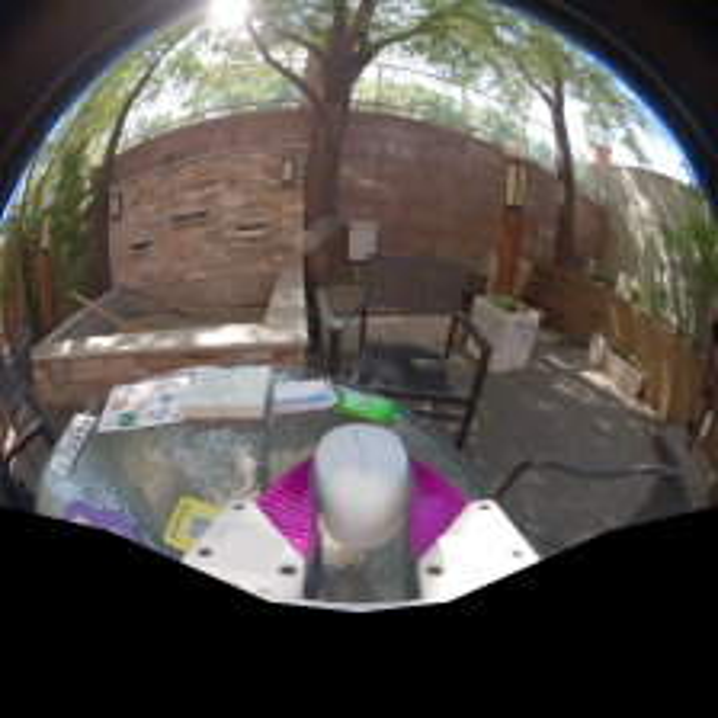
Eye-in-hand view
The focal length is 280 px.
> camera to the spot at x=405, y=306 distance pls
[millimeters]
Maybe 1337 millimeters.
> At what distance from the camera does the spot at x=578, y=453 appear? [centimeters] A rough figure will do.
Estimated at 127 centimeters.
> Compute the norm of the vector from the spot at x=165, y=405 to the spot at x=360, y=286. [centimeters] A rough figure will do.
It comes to 276 centimeters.
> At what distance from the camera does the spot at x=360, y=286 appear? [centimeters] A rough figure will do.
Approximately 302 centimeters.
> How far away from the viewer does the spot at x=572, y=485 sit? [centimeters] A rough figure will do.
It's roughly 107 centimeters from the lens.
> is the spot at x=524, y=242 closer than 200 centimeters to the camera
No
